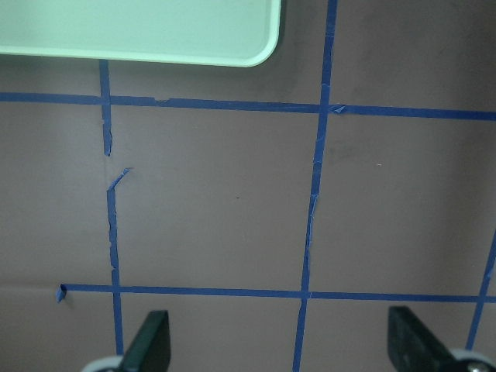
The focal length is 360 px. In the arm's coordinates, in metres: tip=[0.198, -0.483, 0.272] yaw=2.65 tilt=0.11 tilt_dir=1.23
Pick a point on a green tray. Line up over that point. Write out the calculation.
Green tray: at (221, 32)
Where the gripper would land: (257, 187)
Gap right in the image ≈ -0.034 m
Gap up in the image ≈ 0.172 m
Image right, in the arm's axes = (cos(yaw), sin(yaw)) = (cos(2.65), sin(2.65)) = (-0.882, 0.472)
Image up, in the arm's axes = (-sin(yaw), cos(yaw)) = (-0.472, -0.882)
Move = gap right × image right + gap up × image up = -0.034 × (-0.882, 0.472) + 0.172 × (-0.472, -0.882) = (-0.051, -0.168) m
New position = tip + move = (0.198, -0.483) + (-0.051, -0.168) = (0.147, -0.651) m
Distance to move = √((-0.051)² + (-0.168)²) = 0.176 m
Already lined up (within 0.02 m)? 0.176 ≥ 0.02, so no
